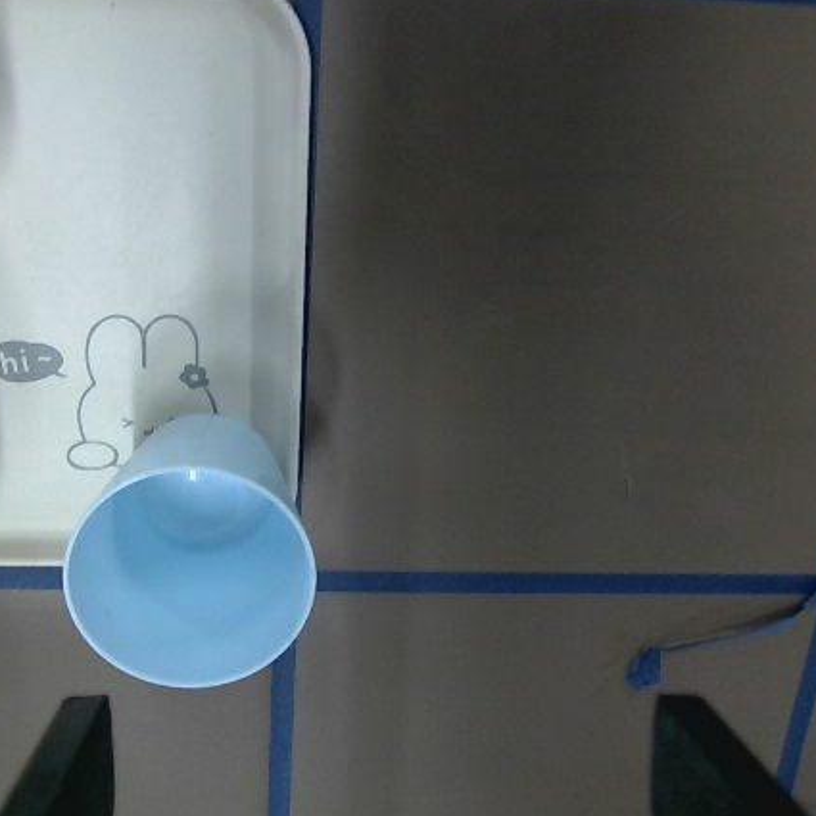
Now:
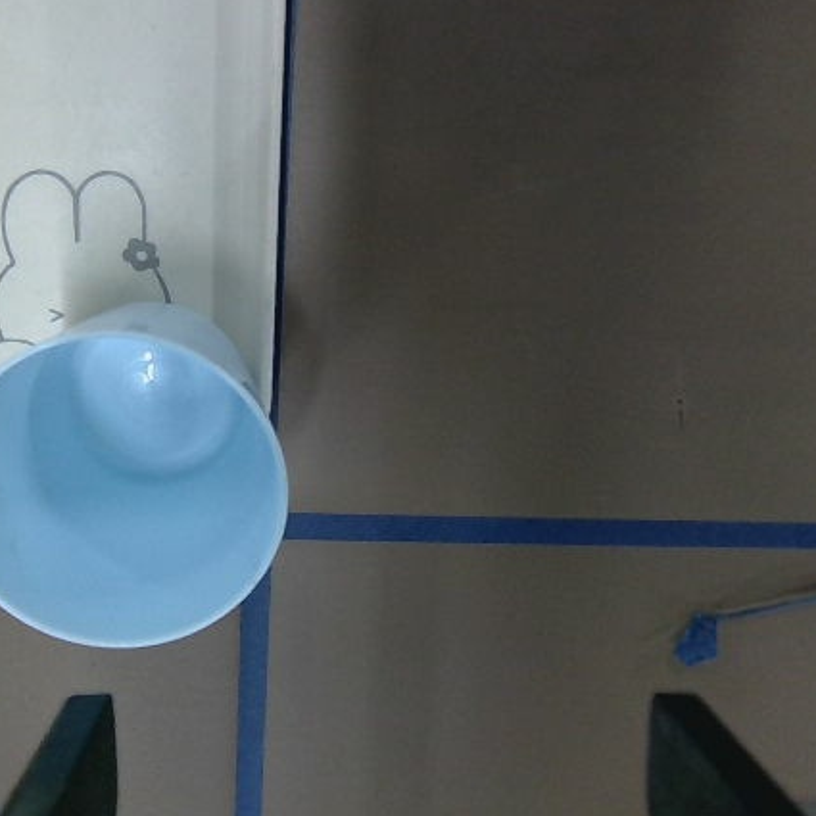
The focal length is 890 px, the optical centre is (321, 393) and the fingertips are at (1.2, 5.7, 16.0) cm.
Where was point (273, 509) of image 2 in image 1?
[304, 580]
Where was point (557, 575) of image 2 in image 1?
[529, 617]
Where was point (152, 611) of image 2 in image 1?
[213, 658]
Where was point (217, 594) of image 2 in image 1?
[263, 646]
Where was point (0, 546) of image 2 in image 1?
[101, 612]
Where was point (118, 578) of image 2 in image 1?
[186, 635]
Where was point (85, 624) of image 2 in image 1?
[163, 670]
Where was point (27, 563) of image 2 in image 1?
[119, 624]
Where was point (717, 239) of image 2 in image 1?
[652, 354]
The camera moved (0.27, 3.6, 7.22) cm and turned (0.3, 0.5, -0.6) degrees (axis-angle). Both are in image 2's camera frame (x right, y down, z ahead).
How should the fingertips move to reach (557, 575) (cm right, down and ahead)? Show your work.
Same point in image 1: (529, 617)
Lens distortion: small
Corrected for the turn = (529, 617) rotated by (-0.3, -0.5, 0.6) degrees = (519, 624)
Shift in y = 624 - 575 = 49 px
Pixels from centre = 624 - 393 = 231 px
Depth = (focal length · move down - pixels from centre · move ahead) / shift = (890 · 3.6 - 231 · 7.22) / 49 = (3204 - 1667.82) / 49 = 1536.18 / 49 = 31.4 cm
Right of the camera = (x - centre x) · depth / focal length = (557 - 321) · 31.4 / 890 = 8.3 cm
Down from the camera = (y - centre y) · depth / focal length = (575 - 393) · 31.4 / 890 = 6.4 cm
Offset = (right, down, depth) - fingertips = (8.3, 6.4, 31.4) - (1.2, 5.7, 16.0) = (7.1, 0.7, 15.4) cm
Between the fingers? no
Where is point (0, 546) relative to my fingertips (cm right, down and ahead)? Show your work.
Same point in image 1: (101, 612)
Lens distortion: small
Corrected for the turn = (101, 612) rotated by (-0.3, -0.5, 0.6) degrees = (90, 615)
Shift in x = 90 - 0 = 90 px
Pixels from centre = 90 - 321 = -231 px
Depth = (focal length · move right - pixels from centre · move ahead) / shift = (890 · 0.27 - (-231) · 7.22) / 90 = (240.3 - (-1667.82)) / 90 = 1908.12 / 90 = 21.2 cm
Right of the camera = (x - centre x) · depth / focal length = (0 - 321) · 21.2 / 890 = -7.6 cm
Down from the camera = (y - centre y) · depth / focal length = (546 - 393) · 21.2 / 890 = 3.6 cm
Offset = (right, down, depth) - fingertips = (-7.6, 3.6, 21.2) - (1.2, 5.7, 16.0) = (-8.8, -2.1, 5.2) cm
Between the fingers? no
